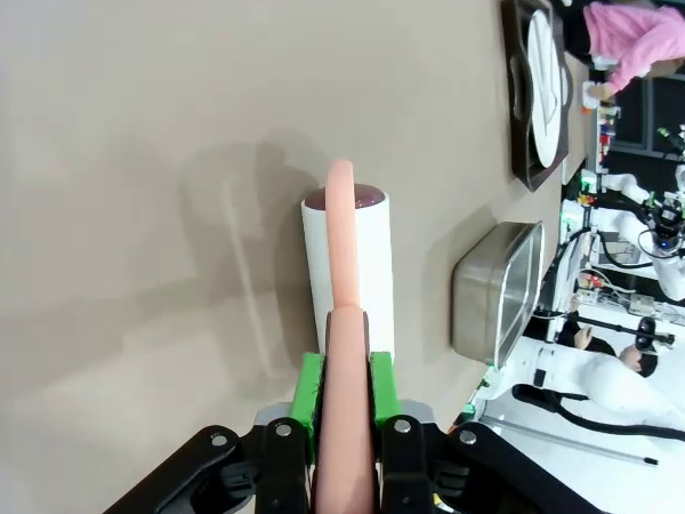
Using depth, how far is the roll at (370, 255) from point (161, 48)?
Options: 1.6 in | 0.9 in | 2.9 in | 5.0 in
5.0 in
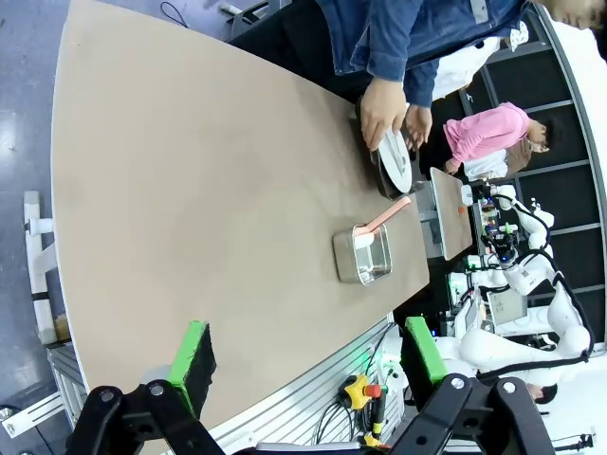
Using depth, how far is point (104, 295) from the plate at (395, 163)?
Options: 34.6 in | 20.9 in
34.6 in
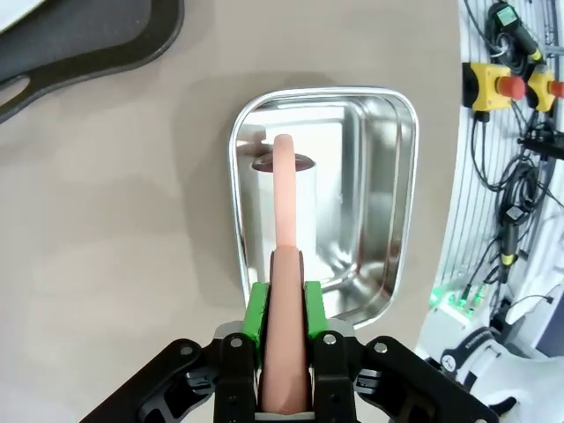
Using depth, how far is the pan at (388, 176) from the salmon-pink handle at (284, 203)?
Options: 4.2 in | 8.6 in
4.2 in
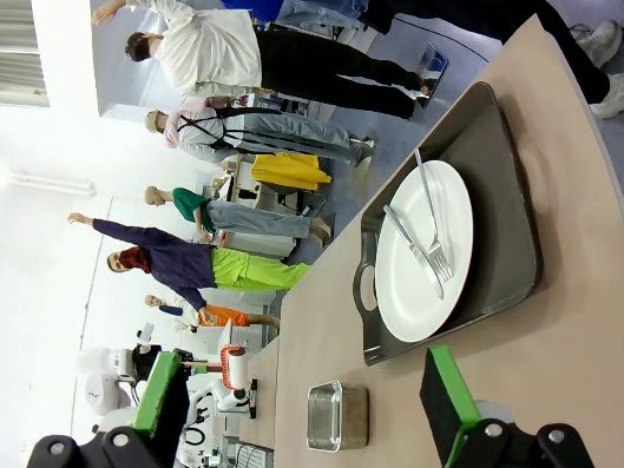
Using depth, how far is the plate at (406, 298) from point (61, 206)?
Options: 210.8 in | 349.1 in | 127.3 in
210.8 in
